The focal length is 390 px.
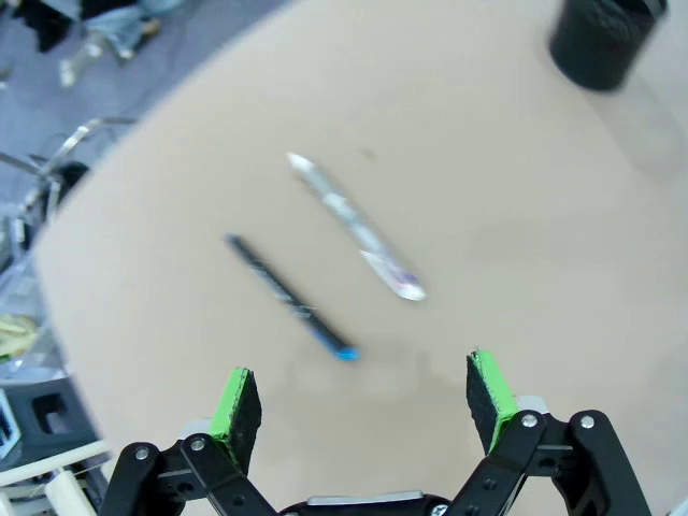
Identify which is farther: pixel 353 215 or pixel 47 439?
pixel 47 439

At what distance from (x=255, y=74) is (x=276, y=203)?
0.133m

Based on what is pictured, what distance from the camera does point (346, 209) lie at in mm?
282

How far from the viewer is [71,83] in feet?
5.586

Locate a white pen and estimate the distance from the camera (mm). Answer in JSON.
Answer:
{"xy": [356, 225], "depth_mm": 280}

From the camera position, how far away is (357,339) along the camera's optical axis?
0.277 meters

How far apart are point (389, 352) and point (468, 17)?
29.8 centimetres

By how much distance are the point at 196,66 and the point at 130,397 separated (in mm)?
1577

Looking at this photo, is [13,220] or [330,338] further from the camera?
[13,220]

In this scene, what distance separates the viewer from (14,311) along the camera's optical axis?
1.461 m

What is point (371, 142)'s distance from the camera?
0.966ft

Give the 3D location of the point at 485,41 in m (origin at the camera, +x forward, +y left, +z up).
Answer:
(0.286, -0.124, 0.193)

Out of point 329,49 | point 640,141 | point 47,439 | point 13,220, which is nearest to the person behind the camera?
point 640,141

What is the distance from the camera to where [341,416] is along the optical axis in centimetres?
27.2

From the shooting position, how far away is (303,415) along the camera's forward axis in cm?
27.8

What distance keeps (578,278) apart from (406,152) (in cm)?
16.1

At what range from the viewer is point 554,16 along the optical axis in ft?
0.905

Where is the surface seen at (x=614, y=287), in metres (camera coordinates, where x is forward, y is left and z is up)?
(0.240, -0.202, -0.018)
